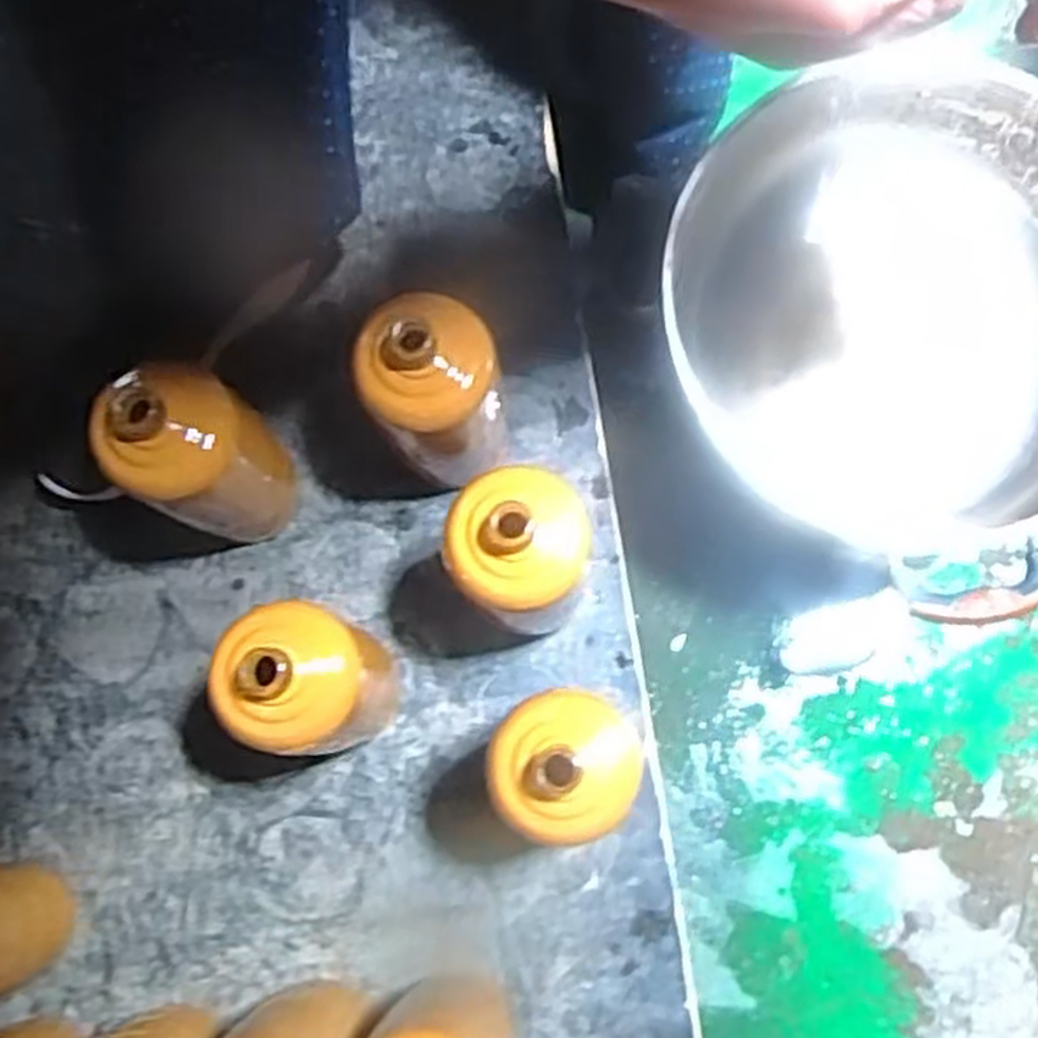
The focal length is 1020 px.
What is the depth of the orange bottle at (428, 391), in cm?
65.2
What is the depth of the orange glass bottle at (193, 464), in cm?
64.4
